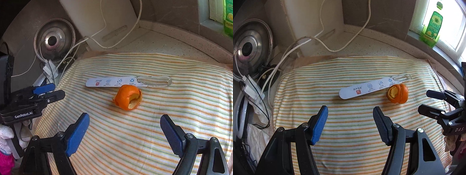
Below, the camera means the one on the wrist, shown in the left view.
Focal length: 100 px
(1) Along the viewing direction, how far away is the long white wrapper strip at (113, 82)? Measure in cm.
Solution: 24.0 centimetres
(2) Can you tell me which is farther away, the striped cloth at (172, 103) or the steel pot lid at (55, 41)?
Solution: the steel pot lid
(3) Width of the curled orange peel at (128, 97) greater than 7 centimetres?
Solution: no
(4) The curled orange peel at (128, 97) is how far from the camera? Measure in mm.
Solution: 174 millimetres
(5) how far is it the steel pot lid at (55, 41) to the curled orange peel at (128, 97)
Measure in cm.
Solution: 59.0 centimetres
